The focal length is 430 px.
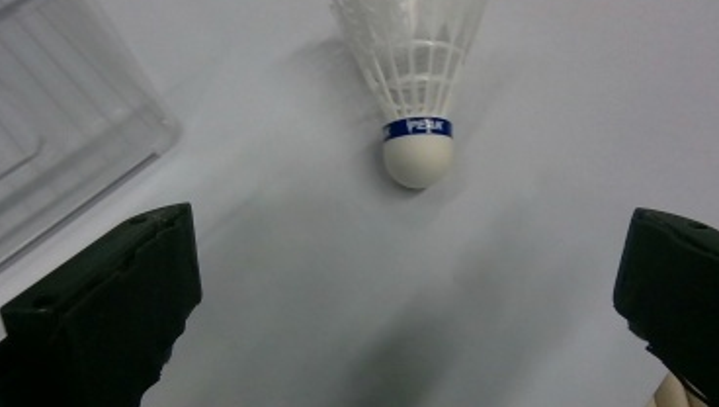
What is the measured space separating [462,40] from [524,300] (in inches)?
3.82

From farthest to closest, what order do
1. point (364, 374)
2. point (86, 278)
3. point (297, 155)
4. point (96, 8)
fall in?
point (96, 8) > point (297, 155) > point (364, 374) > point (86, 278)

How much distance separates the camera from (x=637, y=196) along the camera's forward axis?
0.171 meters

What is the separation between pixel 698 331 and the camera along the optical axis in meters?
0.068

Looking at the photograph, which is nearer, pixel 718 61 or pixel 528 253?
pixel 528 253

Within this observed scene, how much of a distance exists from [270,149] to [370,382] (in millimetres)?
97

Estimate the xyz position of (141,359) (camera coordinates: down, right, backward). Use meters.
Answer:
(0.026, -0.036, -0.070)

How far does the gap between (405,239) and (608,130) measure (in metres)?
0.104

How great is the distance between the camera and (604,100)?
0.188 meters

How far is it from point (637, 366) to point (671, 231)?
0.100 meters

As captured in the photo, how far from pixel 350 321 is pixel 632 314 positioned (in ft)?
0.298

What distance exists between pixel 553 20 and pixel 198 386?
0.221 meters

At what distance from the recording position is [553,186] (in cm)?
17.1

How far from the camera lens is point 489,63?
194 millimetres

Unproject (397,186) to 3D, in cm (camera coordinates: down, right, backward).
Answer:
(-0.7, 1.5, -16.9)

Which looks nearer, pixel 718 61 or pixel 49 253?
pixel 49 253

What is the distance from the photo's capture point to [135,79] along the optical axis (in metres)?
0.184

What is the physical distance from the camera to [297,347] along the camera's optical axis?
14.6 cm

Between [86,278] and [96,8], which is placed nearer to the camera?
[86,278]

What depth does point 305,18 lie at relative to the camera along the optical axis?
20.0 centimetres

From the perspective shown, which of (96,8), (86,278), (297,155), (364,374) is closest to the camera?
(86,278)

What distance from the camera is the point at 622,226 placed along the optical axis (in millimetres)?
166

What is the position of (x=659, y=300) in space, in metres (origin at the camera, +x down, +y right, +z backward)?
(0.018, 0.055, -0.075)
